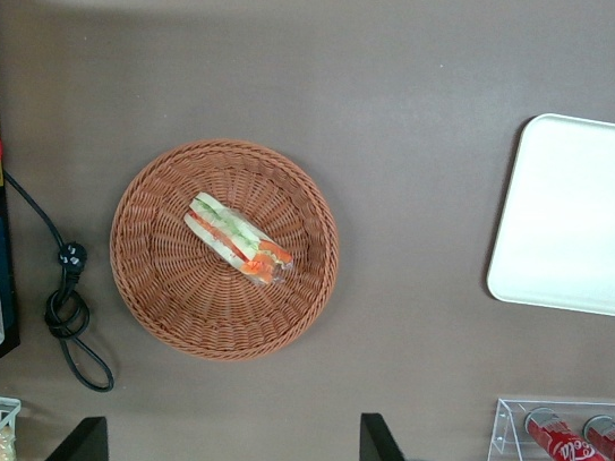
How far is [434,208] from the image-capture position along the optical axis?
2.066 feet

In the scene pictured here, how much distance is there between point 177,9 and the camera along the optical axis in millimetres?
581

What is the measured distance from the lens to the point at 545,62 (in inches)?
24.00

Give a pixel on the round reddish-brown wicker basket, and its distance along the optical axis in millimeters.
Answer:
(157, 279), 604 millimeters

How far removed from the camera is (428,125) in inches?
24.20

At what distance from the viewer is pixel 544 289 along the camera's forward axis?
64.8cm

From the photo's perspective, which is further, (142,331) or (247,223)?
(142,331)

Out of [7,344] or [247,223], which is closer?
[247,223]

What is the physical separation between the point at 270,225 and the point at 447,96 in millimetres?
300

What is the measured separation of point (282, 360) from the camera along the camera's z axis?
0.65 meters

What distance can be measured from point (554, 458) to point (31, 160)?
0.84 m

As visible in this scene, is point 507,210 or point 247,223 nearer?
point 247,223

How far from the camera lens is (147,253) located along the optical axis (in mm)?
604

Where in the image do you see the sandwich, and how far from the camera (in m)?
(239, 240), 0.521 m

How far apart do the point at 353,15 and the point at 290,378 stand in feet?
1.70

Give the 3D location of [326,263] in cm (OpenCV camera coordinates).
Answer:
(2.6, 4.5, 59.5)

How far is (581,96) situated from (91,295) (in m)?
0.74

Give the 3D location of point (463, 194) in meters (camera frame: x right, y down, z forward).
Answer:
(0.221, -0.051, 0.628)

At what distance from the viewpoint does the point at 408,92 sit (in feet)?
1.99

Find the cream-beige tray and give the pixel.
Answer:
(581, 216)
